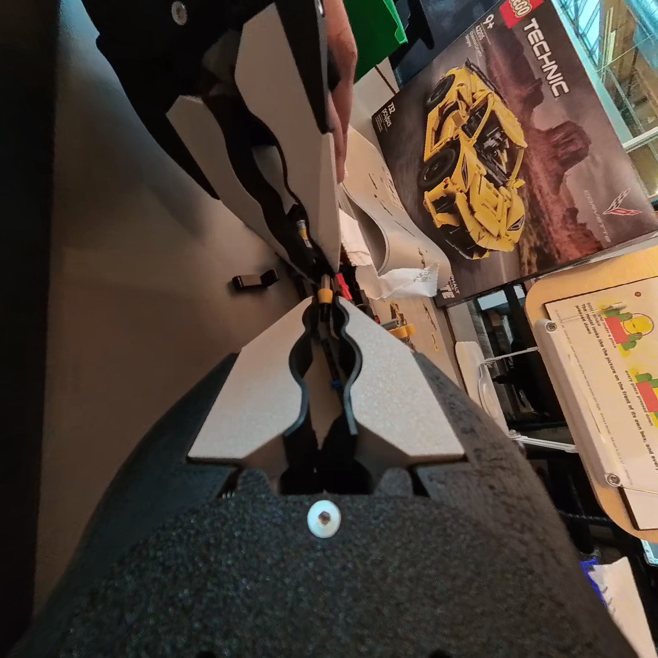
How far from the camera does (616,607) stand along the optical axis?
0.595 feet

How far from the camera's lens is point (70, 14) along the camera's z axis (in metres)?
0.159

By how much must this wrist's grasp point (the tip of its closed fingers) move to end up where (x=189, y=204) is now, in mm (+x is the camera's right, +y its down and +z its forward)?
(-90, -66, 27)

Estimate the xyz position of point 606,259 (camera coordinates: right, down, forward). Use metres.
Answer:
(0.383, -0.096, 0.380)

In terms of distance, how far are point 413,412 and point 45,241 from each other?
154 millimetres

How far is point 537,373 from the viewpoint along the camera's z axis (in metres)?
1.771

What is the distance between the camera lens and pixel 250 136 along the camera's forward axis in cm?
13.7

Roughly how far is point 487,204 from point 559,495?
2457 millimetres

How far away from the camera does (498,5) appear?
389 mm

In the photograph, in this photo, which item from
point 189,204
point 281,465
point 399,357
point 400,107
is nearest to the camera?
point 281,465

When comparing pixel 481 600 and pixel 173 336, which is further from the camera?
pixel 173 336

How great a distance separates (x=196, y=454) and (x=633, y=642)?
31.0 centimetres

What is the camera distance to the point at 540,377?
1743mm

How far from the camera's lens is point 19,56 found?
0.117 metres

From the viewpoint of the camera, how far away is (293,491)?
17.2cm

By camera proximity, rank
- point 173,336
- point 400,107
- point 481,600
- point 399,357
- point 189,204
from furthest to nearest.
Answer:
point 400,107 → point 189,204 → point 173,336 → point 399,357 → point 481,600

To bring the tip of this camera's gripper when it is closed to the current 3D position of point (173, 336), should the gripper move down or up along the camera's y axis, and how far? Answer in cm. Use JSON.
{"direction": "down", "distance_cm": 1.9}

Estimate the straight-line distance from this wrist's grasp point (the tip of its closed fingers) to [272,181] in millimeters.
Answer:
74

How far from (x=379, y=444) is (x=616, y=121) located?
5.139 m

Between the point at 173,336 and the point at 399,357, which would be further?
the point at 173,336

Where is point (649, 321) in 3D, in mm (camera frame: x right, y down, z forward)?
(409, -10, 352)

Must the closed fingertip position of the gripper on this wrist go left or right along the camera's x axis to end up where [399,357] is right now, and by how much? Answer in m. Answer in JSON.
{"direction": "right", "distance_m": 0.025}

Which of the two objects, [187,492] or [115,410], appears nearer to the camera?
[187,492]

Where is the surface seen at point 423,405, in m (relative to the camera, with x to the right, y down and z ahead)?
(0.026, 0.021, 0.076)

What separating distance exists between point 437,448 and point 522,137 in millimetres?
496

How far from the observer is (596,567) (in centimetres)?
19.0

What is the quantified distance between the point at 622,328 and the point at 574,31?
221.43 inches
